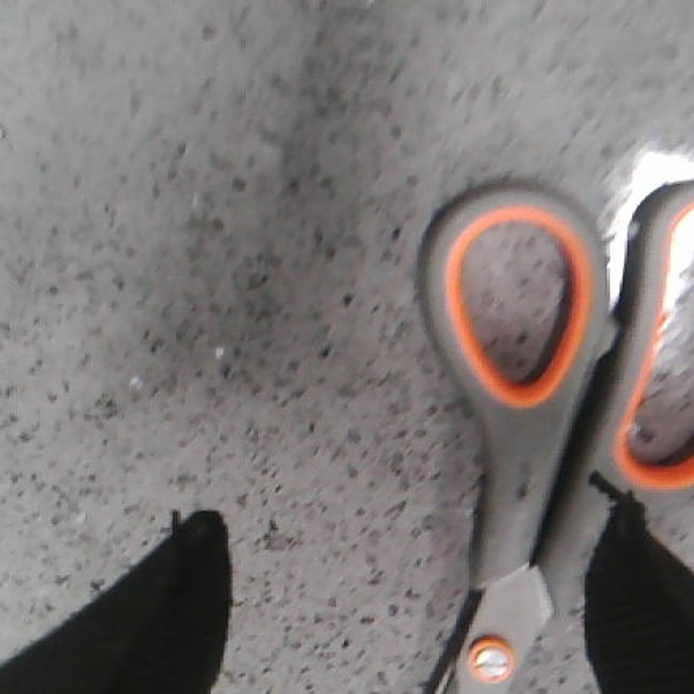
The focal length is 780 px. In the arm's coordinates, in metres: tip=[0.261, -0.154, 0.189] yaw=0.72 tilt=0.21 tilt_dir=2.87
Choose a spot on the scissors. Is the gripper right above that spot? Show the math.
Scissors: pixel (556, 427)
Going straight down, the gripper lands at: (440, 437)
Offset right in the picture ≈ 0.026 m
Offset up in the picture ≈ 0.007 m
Picture right, in the arm's axes = (cos(yaw), sin(yaw)) = (cos(0.72), sin(0.72)) = (0.752, 0.659)
Picture up, in the arm's axes = (-sin(yaw), cos(yaw)) = (-0.659, 0.752)
Move = offset right · picture right + offset up · picture up = 0.026 · (0.752, 0.659) + 0.007 · (-0.659, 0.752) = (0.015, 0.022) m
Target = tip + move = (0.261, -0.154) + (0.015, 0.022) = (0.276, -0.132) m
Length of the move = √(0.015² + 0.022²) = 0.027 m
Lined up (within 0.02 m)? 0.027 ≥ 0.02, so no
